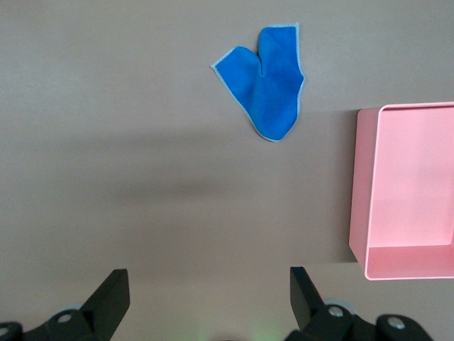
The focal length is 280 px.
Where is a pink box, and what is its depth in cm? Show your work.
Position in the image: (402, 200)
Opposite edges: (401, 104), (401, 278)
Size in the image = 278 - 104 = 174 px
Physical size ≈ 33.1 cm
Distance from the camera = focal length * physical size / size in the image = 280 * 33.1 / 174 = 53.3 cm
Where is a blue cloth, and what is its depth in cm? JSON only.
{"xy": [265, 82], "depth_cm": 52.0}
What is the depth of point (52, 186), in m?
0.595
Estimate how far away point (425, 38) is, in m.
0.498
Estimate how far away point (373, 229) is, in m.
0.595
